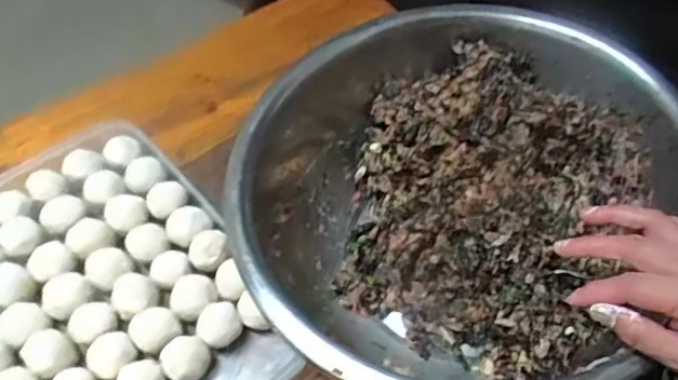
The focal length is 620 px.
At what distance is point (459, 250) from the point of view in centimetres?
52.5

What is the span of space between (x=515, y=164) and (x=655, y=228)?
0.158m

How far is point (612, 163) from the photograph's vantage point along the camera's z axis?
560 millimetres

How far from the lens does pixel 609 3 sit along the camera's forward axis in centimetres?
137.9

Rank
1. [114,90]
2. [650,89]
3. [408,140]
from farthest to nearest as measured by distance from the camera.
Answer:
[114,90] > [408,140] > [650,89]

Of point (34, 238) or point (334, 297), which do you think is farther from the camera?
point (34, 238)

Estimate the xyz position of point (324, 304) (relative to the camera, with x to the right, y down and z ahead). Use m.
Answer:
(-0.012, 0.103, 0.556)

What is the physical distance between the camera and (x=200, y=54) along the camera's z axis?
2.589 ft

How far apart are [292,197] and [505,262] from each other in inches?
8.36

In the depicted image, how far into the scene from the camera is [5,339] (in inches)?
22.29

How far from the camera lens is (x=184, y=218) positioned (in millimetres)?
623

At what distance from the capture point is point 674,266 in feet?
1.211

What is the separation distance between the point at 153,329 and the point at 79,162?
0.216 meters

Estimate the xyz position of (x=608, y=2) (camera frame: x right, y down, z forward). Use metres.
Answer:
(0.609, -0.425, 1.375)

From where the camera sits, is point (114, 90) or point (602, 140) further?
point (114, 90)

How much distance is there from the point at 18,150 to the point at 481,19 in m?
0.526

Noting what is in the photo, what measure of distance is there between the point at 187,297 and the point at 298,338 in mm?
173

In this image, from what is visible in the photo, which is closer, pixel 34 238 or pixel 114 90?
pixel 34 238

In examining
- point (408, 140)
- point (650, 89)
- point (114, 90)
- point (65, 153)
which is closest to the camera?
point (650, 89)

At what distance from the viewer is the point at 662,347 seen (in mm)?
365

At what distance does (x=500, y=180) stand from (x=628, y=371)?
212 mm

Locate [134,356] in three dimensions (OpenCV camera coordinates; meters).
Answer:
(-0.169, 0.141, 0.540)

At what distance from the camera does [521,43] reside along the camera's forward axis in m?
0.598
